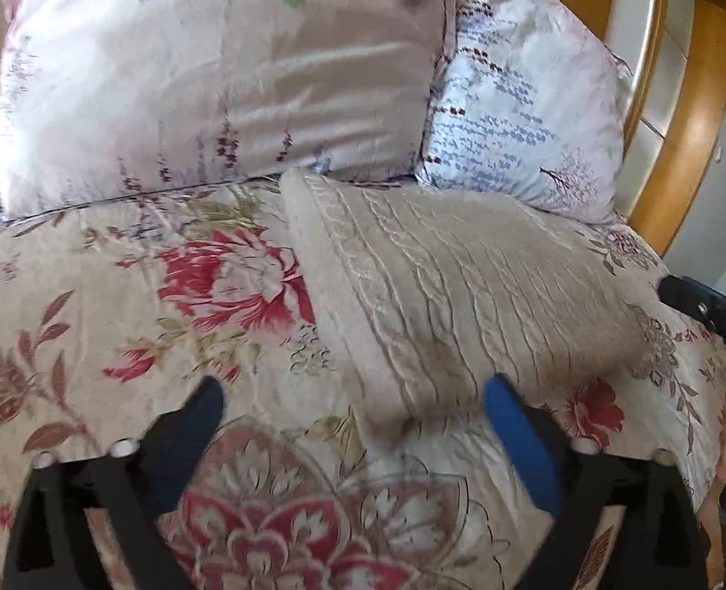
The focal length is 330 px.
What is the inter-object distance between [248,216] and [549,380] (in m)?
0.27

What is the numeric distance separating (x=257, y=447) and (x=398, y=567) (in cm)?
8.5

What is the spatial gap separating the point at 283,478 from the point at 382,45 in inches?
14.69

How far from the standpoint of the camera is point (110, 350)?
0.15 metres

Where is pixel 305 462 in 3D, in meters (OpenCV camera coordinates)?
(-0.026, 0.078, 0.136)

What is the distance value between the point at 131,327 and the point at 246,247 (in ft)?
0.36

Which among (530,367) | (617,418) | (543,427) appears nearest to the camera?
(543,427)

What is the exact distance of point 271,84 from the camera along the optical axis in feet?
0.78

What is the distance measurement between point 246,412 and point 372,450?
0.06 m

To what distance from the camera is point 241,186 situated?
1.023 feet

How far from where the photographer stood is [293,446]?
0.460 feet

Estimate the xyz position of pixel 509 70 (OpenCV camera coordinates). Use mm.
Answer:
(192, -290, 322)

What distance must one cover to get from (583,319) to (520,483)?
11.9cm

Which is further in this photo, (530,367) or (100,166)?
(100,166)

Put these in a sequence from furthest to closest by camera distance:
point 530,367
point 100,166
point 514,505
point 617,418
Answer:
point 100,166
point 617,418
point 530,367
point 514,505

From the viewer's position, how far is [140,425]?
0.421ft

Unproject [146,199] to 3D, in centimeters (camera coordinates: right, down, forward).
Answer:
(-21.3, -9.4, 26.4)

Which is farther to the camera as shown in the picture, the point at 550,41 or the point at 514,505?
the point at 550,41

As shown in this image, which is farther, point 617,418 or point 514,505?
point 617,418

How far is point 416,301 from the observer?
0.16 meters

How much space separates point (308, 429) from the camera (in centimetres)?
14.7

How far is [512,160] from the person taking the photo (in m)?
0.36

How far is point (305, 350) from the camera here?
18.3 centimetres
